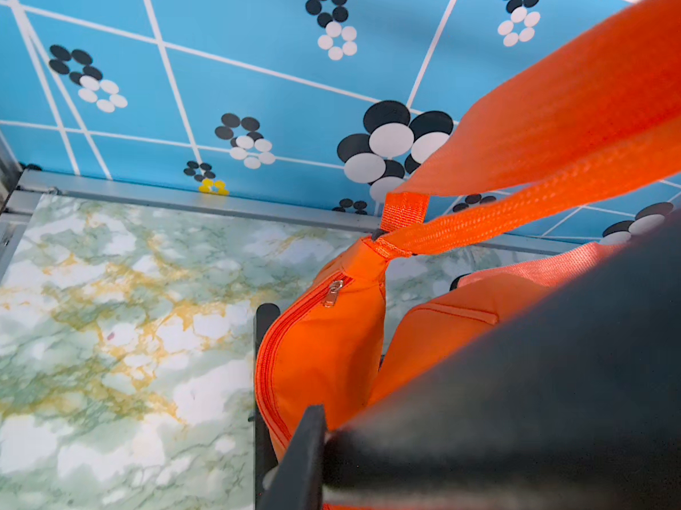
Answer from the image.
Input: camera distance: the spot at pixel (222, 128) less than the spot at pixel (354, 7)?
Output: no
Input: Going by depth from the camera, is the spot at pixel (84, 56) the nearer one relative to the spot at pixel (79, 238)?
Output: yes
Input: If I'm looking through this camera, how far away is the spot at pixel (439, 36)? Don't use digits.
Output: thirty-five centimetres
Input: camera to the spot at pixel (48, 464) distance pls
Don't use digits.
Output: thirty-six centimetres
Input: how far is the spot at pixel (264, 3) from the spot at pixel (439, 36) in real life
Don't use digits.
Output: sixteen centimetres
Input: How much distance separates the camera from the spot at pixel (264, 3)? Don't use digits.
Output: thirty-one centimetres
